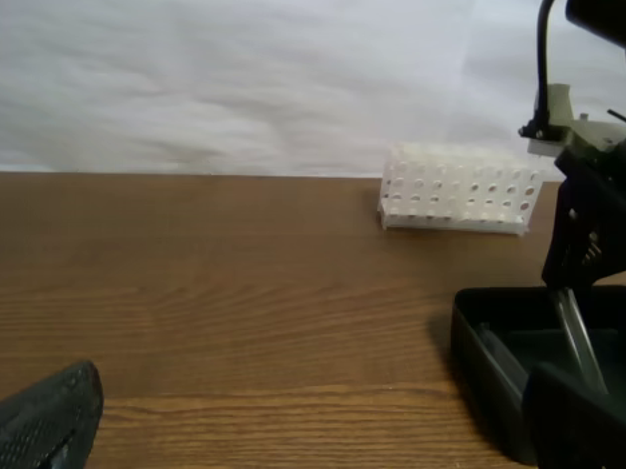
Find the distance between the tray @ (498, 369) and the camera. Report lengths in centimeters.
Its depth is about 29.1 centimeters.
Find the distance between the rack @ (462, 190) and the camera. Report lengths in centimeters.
Its depth is about 50.1 centimeters.
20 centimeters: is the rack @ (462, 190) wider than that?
no
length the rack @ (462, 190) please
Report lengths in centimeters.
I'd put the rack @ (462, 190) at 18.2 centimeters.
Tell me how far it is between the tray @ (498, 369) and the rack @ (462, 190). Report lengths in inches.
I get 10.1 inches.
